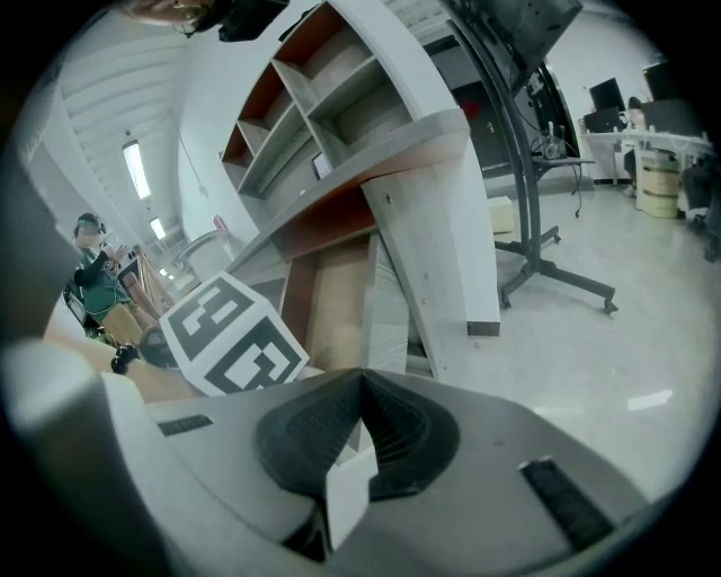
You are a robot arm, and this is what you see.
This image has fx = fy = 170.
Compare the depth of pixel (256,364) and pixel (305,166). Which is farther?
pixel (305,166)
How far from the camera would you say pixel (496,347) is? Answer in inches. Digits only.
23.1
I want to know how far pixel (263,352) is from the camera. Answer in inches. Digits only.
3.8
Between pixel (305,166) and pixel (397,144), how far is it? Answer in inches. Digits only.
27.4
